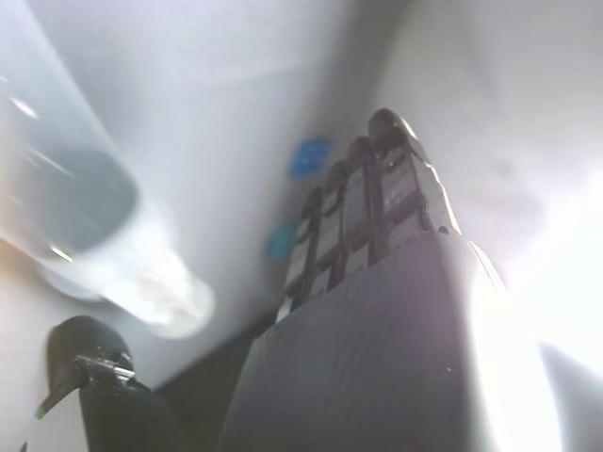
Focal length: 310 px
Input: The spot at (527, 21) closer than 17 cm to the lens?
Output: no
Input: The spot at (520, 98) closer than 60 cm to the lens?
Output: yes
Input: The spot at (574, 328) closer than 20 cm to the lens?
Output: no
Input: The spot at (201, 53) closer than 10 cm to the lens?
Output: no
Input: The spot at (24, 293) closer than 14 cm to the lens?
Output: no
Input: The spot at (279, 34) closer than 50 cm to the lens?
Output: yes
